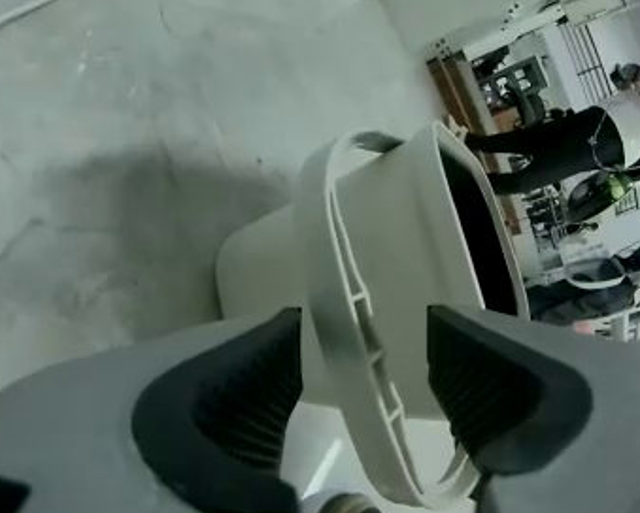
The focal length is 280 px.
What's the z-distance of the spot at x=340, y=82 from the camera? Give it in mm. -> Depth: 547 millimeters.
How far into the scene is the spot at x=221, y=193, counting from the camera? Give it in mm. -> Close to 296 millimeters.
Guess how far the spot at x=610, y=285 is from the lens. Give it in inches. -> Maybe 54.9 inches.
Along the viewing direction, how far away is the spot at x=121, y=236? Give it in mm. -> I'd say 218 millimeters.
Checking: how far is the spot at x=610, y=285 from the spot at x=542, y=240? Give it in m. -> About 3.263 meters apart.
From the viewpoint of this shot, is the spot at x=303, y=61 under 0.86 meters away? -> yes
